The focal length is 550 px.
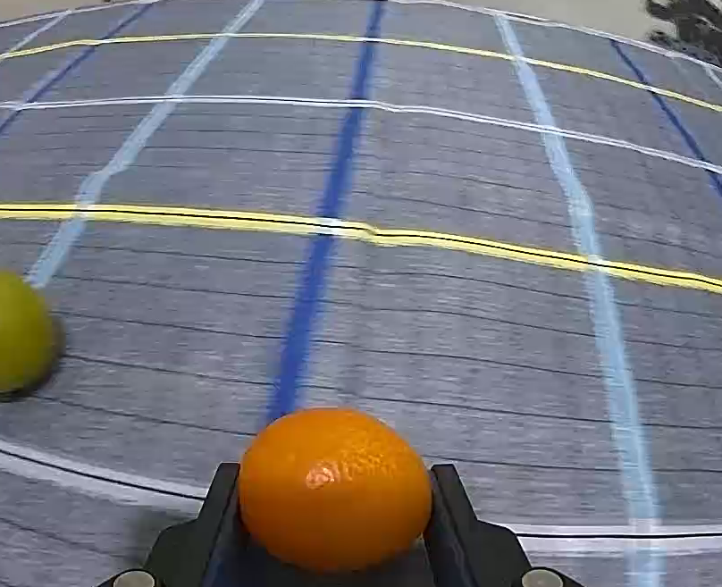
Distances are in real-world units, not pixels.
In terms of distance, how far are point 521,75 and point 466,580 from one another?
32.3 cm

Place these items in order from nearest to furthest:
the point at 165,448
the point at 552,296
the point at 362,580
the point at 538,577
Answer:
the point at 538,577, the point at 362,580, the point at 165,448, the point at 552,296

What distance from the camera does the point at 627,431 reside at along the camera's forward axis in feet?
0.484

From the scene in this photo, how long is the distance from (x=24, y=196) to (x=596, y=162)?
277mm

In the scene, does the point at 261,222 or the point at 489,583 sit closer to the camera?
the point at 489,583

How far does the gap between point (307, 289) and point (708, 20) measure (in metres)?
0.735

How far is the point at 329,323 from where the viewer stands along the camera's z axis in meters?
0.171

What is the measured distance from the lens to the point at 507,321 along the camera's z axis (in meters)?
0.176

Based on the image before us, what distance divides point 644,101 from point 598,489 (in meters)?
0.296

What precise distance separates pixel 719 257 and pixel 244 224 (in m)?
0.207

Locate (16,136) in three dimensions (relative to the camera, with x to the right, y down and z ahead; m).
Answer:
(-0.193, -0.094, 0.259)

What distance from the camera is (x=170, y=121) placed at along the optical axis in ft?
0.863

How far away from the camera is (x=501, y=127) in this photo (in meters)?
0.271

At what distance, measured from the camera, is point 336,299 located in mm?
179

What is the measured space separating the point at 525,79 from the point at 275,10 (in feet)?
0.695

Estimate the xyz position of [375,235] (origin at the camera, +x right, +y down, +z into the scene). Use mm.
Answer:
(5, -21, 202)

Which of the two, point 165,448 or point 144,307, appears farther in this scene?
point 144,307

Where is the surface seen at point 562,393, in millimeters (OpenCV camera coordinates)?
(61, 29, 157)

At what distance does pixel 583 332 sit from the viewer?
0.573 ft

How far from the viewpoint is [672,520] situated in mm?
127

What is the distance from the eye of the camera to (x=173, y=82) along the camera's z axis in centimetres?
29.9

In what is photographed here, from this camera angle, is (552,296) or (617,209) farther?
(617,209)

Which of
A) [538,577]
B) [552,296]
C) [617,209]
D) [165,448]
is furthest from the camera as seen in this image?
[617,209]
